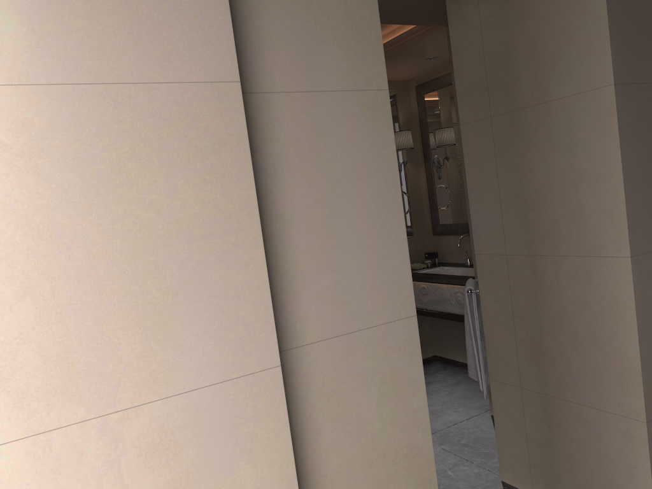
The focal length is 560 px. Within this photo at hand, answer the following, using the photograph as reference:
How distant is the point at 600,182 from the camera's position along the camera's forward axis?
2.14 metres

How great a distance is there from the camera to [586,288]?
226 centimetres

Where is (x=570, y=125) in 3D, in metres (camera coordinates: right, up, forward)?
(0.96, 0.47, 2.22)

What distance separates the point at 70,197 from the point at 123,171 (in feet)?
0.35

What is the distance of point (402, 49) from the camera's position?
12.9 feet

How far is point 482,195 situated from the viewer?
2676mm

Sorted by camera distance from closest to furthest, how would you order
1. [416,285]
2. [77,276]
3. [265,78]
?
[77,276], [265,78], [416,285]

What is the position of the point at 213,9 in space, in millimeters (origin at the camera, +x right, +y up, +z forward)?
(-238, 499, 1197)

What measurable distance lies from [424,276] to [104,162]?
353cm

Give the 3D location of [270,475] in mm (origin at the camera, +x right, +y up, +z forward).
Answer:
(-123, -515, 1260)

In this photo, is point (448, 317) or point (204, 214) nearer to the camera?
point (204, 214)

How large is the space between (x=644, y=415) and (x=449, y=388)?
86.2 inches

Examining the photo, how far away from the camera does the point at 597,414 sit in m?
2.31

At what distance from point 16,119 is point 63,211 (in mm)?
181

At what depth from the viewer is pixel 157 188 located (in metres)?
1.14

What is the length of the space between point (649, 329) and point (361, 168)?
140 centimetres

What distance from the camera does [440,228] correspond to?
4.91 meters

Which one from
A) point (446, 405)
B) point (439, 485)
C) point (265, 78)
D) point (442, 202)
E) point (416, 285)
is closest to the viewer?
point (265, 78)

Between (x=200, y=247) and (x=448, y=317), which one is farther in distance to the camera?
(x=448, y=317)

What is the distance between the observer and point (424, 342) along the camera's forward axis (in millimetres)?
5113

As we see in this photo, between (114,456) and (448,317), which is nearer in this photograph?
(114,456)

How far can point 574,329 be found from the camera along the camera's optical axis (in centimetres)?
234

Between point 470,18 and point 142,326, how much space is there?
2143 millimetres
